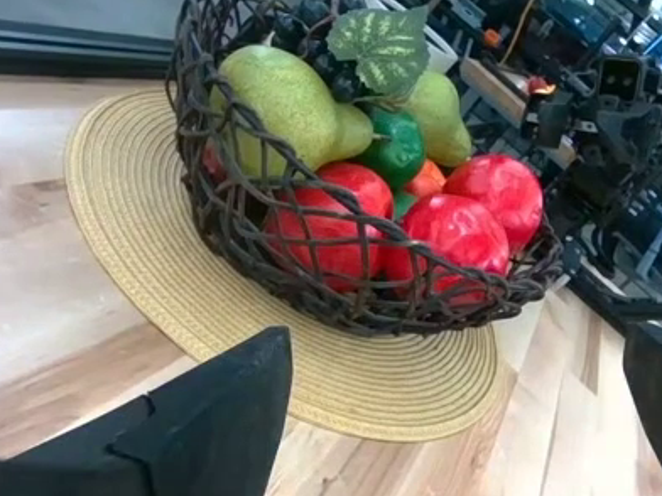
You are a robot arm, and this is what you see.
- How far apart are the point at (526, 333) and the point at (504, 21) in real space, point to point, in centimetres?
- Somewhere around 456.1 centimetres.
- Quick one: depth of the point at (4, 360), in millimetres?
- That's 245 millimetres.
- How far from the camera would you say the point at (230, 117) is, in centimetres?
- It's roughly 27.9 centimetres from the lens.
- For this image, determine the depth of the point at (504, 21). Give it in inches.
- It's 174.9 inches away.
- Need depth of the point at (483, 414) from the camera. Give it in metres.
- It's about 0.395 metres away.
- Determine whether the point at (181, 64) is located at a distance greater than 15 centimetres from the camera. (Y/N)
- Y
